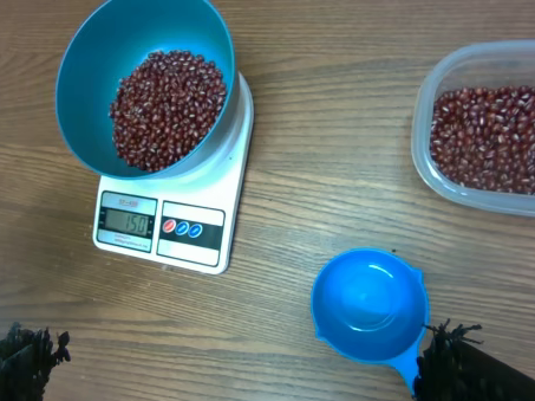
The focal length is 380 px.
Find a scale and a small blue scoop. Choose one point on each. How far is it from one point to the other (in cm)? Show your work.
Scale: at (167, 217), depth ≈ 38.5 cm
Small blue scoop: at (369, 290), depth ≈ 31.6 cm
Gap in the image plane ≈ 19.0 cm
Depth gap = 38.5 − 31.6 = 6.9 cm
Total distance = √(gap in the image plane² + depth gap²) = √(19.0² + 6.9²) = 20.2 cm
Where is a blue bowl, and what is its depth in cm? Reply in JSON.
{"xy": [132, 28], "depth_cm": 35.8}
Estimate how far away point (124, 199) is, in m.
0.399
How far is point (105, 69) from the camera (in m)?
0.370
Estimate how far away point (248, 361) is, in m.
0.365
